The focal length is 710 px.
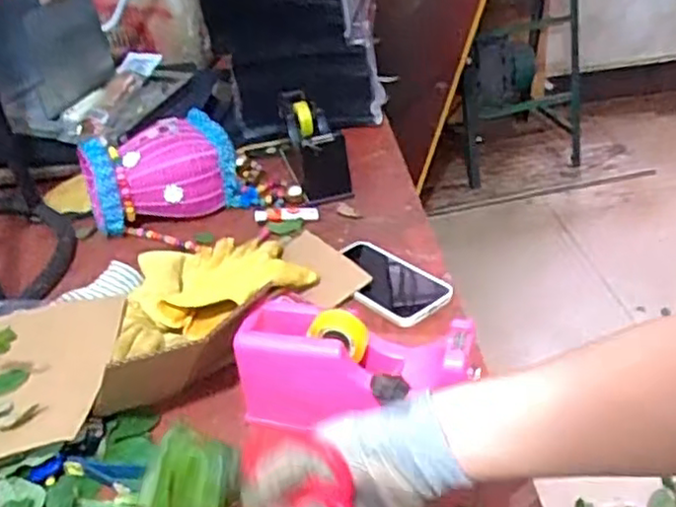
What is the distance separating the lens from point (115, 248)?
3.050 feet

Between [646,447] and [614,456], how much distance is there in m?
0.018

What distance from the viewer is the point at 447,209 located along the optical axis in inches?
110.52

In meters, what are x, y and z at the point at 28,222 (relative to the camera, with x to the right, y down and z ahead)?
(-0.446, -0.045, 1.015)

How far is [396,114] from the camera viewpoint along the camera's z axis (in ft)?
9.055

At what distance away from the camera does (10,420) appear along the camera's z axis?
60.8 cm

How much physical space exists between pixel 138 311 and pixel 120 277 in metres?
0.079

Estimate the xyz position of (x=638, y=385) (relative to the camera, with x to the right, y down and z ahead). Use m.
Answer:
(0.161, 0.070, 0.378)

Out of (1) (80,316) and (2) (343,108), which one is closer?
(1) (80,316)

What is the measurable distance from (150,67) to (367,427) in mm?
971

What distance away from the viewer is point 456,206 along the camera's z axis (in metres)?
2.808

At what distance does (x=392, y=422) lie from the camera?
435 millimetres

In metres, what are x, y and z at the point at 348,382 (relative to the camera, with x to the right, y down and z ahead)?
(0.009, 0.104, 0.572)

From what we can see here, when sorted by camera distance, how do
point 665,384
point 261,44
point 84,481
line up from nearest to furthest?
point 665,384, point 84,481, point 261,44

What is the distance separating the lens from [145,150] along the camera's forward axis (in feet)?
3.086

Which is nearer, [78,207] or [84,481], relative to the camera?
[84,481]

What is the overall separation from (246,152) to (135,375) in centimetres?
63.4

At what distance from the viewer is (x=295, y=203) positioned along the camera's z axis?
3.203ft

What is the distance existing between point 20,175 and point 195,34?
20.92 inches

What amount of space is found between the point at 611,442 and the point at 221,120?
3.103ft

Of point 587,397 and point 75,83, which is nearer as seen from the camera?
point 587,397

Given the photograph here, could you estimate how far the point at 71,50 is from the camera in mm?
1113

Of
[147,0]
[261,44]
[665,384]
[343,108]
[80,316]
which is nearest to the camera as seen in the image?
[665,384]
